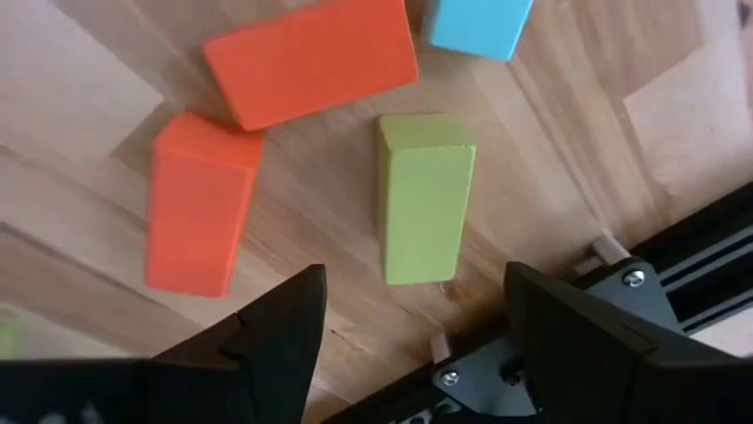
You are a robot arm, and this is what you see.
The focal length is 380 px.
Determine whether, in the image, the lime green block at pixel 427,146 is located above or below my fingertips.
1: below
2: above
2: above
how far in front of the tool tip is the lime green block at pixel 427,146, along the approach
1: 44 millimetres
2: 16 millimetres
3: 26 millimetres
3: 26 millimetres
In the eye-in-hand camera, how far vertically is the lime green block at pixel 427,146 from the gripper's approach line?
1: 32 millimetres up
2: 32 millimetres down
1: 32 millimetres up
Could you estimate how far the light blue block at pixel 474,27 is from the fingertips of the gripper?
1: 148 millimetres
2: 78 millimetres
2: 78 millimetres
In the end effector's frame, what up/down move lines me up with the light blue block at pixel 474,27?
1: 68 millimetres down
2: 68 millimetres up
2: 68 millimetres up
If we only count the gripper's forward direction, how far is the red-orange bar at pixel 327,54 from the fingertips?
29 millimetres
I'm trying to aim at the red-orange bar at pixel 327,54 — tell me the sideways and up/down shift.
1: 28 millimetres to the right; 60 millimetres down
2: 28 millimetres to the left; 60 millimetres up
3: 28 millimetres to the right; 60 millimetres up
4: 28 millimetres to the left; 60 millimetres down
2: 28 millimetres to the left; 60 millimetres up
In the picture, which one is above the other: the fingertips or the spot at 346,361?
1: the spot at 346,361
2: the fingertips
2: the fingertips
